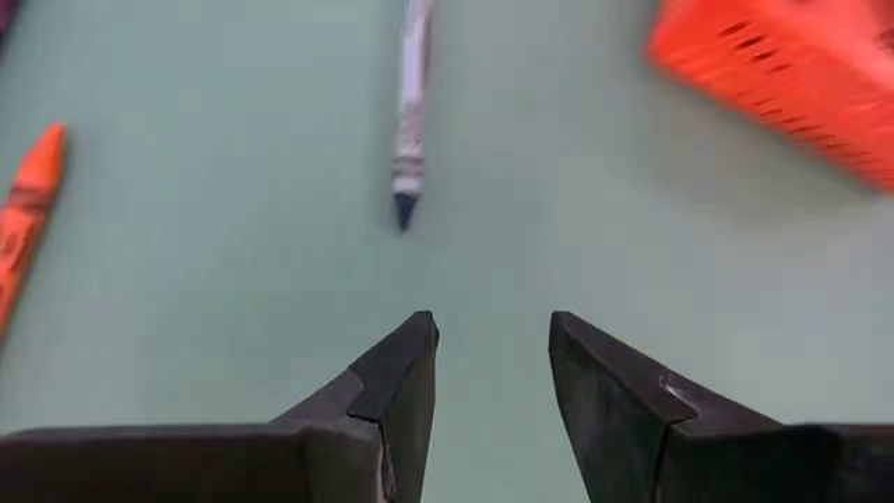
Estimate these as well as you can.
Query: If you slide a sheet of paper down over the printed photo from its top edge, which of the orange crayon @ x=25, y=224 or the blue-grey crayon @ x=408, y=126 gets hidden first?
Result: the blue-grey crayon
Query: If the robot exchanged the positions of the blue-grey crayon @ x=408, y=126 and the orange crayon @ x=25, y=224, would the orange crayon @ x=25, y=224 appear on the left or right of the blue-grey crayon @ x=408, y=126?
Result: right
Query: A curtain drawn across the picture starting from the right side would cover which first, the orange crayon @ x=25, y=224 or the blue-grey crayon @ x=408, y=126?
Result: the blue-grey crayon
